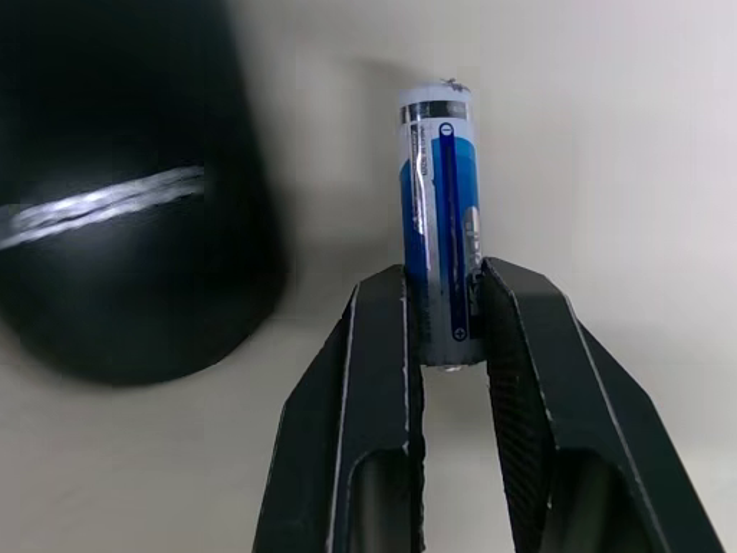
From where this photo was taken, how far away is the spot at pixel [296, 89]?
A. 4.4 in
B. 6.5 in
A.
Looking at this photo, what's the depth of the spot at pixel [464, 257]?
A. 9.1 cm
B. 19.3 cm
A.
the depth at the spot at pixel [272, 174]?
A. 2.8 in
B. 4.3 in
B.
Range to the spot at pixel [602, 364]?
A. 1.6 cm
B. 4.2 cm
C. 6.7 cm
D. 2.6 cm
C.
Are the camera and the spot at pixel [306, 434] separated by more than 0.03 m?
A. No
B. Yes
B.
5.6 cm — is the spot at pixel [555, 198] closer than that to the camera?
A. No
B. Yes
A.
